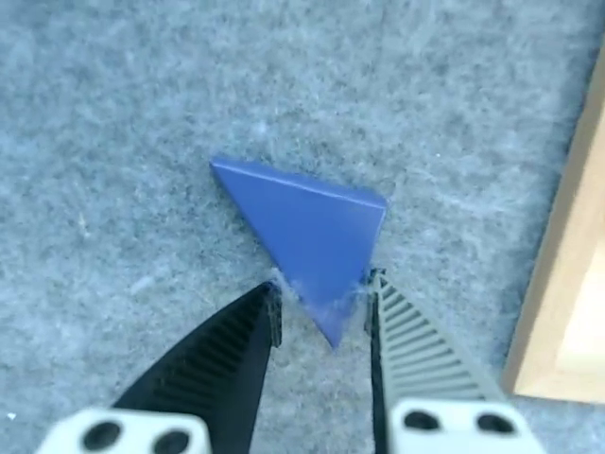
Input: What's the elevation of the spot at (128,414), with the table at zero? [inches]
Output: about 2.0 inches
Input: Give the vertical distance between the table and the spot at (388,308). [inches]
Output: about 0.6 inches
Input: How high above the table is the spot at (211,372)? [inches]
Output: about 1.4 inches
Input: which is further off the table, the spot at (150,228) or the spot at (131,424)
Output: the spot at (131,424)
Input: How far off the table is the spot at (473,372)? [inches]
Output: about 1.5 inches
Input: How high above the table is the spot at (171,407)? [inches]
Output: about 1.8 inches
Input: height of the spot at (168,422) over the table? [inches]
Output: about 2.1 inches
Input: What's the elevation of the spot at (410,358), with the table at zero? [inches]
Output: about 1.3 inches
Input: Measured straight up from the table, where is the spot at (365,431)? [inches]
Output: about 0.0 inches
